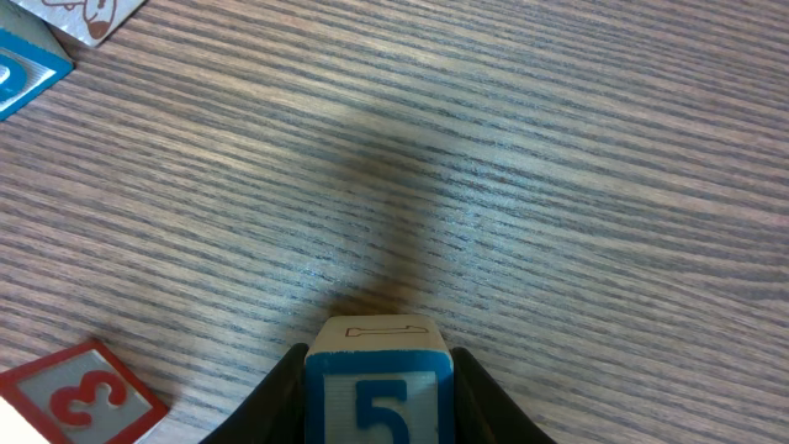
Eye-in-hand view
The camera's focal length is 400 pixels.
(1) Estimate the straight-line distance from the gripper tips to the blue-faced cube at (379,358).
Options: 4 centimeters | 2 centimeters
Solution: 2 centimeters
